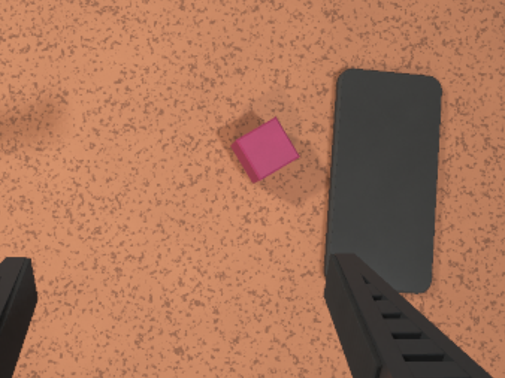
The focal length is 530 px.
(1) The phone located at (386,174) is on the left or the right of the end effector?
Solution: right
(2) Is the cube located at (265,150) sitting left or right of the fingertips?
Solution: right
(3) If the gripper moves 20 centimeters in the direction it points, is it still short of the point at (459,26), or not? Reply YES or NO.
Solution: YES
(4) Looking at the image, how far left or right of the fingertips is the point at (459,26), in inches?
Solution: right: 7.9 inches
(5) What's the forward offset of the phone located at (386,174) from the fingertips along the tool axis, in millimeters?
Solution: 233 millimeters
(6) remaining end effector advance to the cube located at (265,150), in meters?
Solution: 0.220 meters
